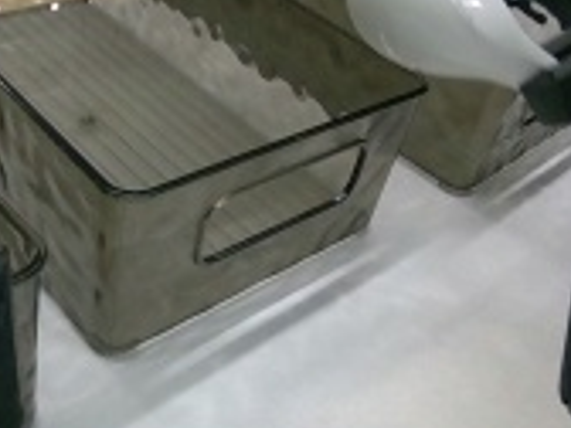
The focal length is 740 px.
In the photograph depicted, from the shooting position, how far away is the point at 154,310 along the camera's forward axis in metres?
0.260

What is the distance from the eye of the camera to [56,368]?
9.91 inches

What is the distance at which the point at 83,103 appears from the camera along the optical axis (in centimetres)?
37.4

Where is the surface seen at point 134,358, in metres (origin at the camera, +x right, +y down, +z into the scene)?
(-0.055, 0.052, 0.263)

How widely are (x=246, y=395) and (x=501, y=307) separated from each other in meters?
0.130

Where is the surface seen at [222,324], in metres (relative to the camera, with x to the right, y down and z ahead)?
(-0.025, 0.043, 0.284)

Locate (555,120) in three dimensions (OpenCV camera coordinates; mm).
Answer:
(100, -35, 283)

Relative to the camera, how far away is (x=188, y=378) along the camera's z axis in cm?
26.1

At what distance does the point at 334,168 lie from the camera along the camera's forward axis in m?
0.305

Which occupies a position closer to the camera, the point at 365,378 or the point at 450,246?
the point at 365,378

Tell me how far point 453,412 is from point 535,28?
11.51 inches

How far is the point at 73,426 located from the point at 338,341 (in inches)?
4.23

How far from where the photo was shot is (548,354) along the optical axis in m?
0.312

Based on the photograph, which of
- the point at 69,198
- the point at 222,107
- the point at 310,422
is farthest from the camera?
the point at 222,107

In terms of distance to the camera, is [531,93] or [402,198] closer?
[531,93]

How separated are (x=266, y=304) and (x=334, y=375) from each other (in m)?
0.041

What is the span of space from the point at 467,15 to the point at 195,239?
0.117 metres

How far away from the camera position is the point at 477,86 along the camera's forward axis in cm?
35.8

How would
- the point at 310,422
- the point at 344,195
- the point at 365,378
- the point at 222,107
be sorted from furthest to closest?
the point at 222,107 > the point at 344,195 > the point at 365,378 > the point at 310,422

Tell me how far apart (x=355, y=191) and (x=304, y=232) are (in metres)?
0.029

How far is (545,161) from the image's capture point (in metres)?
0.433

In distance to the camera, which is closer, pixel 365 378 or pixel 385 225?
pixel 365 378

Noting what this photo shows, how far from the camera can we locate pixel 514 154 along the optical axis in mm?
411
